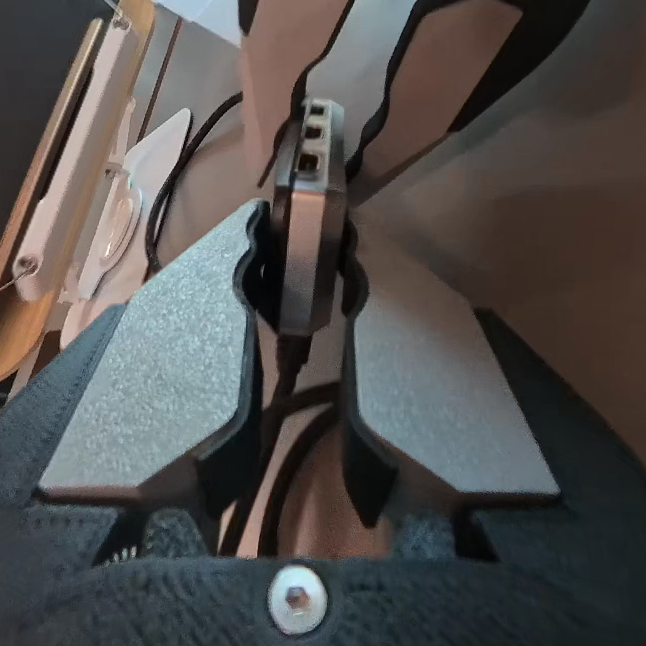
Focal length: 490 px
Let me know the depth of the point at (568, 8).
123 millimetres
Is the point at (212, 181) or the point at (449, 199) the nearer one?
the point at (449, 199)
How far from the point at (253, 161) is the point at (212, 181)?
183 millimetres
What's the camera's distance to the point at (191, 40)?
490 millimetres
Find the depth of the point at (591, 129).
155 millimetres
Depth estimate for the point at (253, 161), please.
182 millimetres
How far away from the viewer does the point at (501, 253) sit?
168 millimetres
